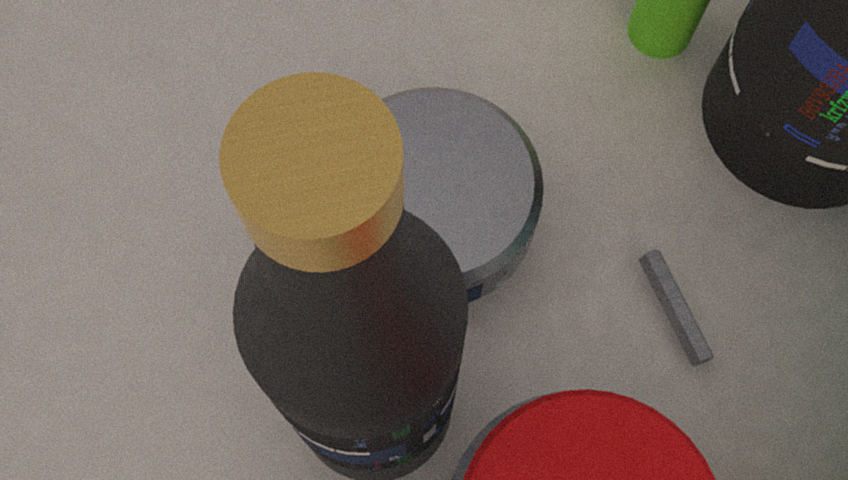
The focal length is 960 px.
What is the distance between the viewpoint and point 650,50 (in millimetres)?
422

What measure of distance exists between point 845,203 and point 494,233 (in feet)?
0.506

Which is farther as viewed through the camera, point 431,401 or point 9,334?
point 9,334

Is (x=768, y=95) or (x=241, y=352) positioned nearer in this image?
(x=241, y=352)

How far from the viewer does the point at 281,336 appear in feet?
0.696

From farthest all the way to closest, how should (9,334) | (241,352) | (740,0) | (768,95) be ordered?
(740,0), (9,334), (768,95), (241,352)

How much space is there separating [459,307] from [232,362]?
0.169m

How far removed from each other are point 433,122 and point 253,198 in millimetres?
228

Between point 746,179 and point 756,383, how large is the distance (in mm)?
85

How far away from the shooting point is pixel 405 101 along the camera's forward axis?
14.94 inches

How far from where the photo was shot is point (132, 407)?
374 mm

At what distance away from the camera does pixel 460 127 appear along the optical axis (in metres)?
0.376

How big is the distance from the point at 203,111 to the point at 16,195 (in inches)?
3.35

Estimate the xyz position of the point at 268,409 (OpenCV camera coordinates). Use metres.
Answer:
(-0.060, 0.066, 0.373)

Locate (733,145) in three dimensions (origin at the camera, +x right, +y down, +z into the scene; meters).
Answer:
(0.127, -0.039, 0.394)

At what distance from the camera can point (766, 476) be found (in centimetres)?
36.5

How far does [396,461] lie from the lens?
1.035ft

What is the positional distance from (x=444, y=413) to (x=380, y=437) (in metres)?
0.045

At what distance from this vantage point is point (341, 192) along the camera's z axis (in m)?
0.154

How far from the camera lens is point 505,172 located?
0.369 metres

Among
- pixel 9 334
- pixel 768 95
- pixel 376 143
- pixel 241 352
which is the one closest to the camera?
pixel 376 143

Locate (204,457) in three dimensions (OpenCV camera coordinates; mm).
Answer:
(-84, 83, 367)
